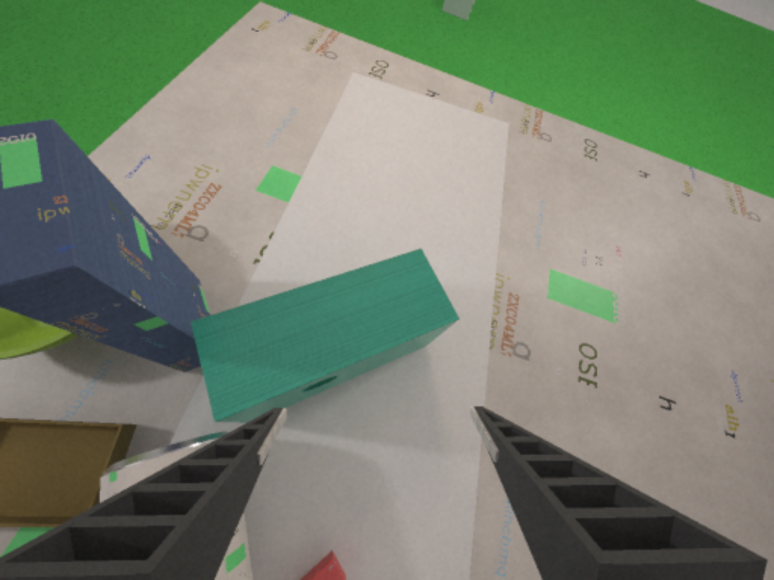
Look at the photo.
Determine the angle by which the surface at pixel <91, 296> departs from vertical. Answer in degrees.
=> 0
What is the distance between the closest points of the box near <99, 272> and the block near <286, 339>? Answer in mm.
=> 7
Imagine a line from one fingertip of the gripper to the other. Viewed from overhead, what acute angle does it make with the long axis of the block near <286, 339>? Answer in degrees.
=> 24
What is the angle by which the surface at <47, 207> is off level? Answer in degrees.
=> 0
